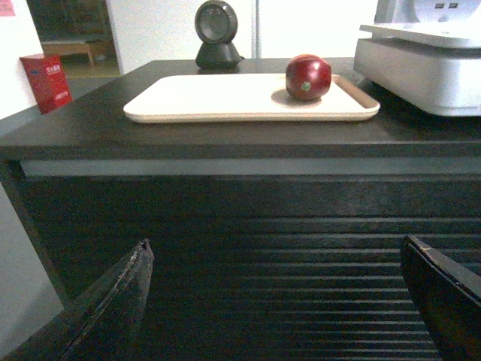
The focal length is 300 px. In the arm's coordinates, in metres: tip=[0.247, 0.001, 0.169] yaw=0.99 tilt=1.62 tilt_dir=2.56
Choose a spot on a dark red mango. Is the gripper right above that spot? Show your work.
Dark red mango: pixel (307, 76)
Going straight down, the gripper lands at: (269, 343)
Offset right in the image ≈ 0.068 m
Offset up in the image ≈ 0.323 m
Image right, in the arm's axes = (cos(yaw), sin(yaw)) = (cos(0.99), sin(0.99)) = (0.549, 0.836)
Image up, in the arm's axes = (-sin(yaw), cos(yaw)) = (-0.836, 0.549)
Move = offset right × image right + offset up × image up = 0.068 × (0.549, 0.836) + 0.323 × (-0.836, 0.549) = (-0.233, 0.234) m
Goal = tip + move = (0.247, 0.001) + (-0.233, 0.234) = (0.014, 0.235) m
Distance to move = √((-0.233)² + 0.234²) = 0.330 m
Lined up (within 0.02 m)? 0.330 ≥ 0.02, so no
